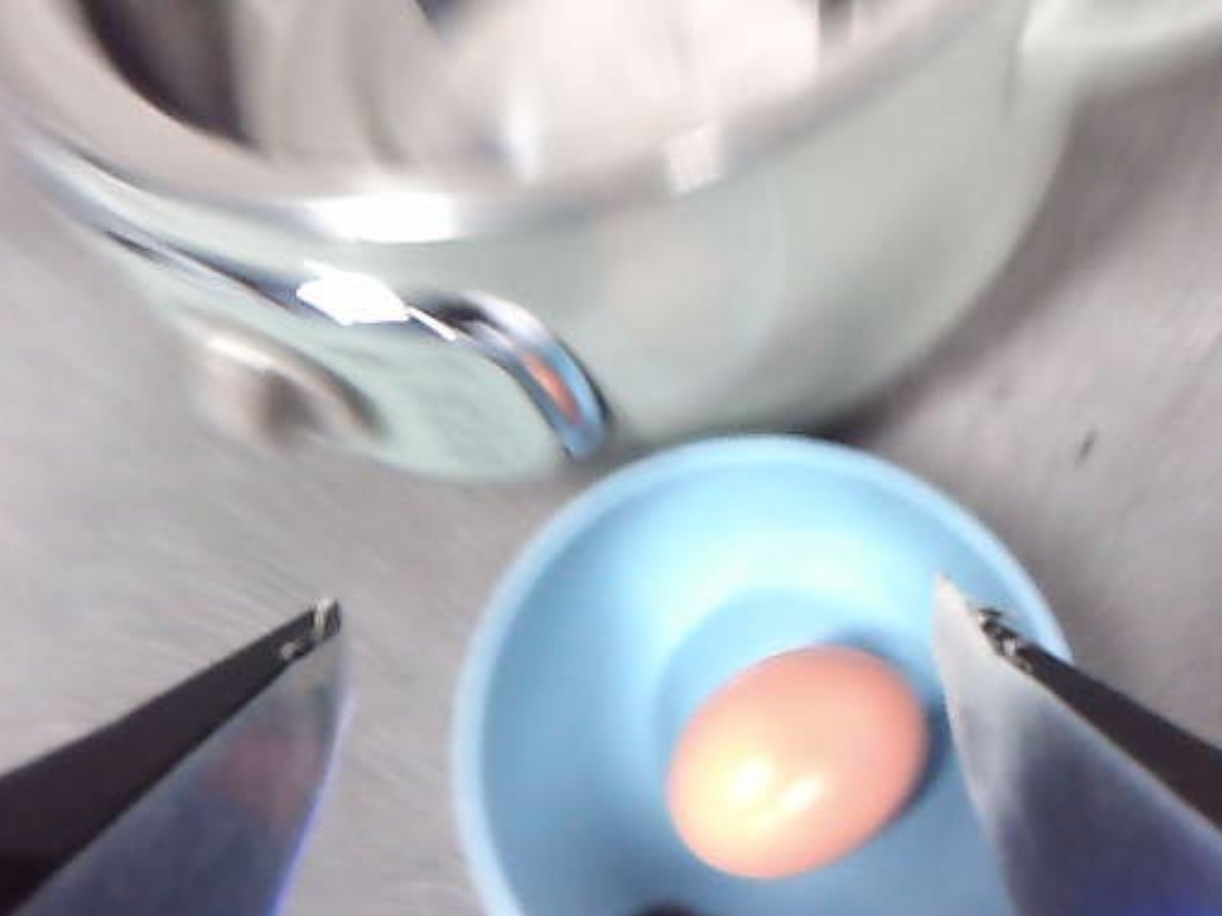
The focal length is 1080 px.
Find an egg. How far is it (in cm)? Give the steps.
Pixel: (801, 760)
Edges: (742, 674), (849, 851)
Span in pixels = √((849 - 742)² + (851 - 674)²) = 207 px
Real span ≈ 4.0 cm
Distance from the camera = focal length × real span / span in pixels = 1080 × 4.0 / 207 = 20.9 cm
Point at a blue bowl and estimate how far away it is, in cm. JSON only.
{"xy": [562, 642], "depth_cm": 24.0}
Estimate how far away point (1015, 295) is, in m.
0.295
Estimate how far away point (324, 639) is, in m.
0.114
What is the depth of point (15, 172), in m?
0.371
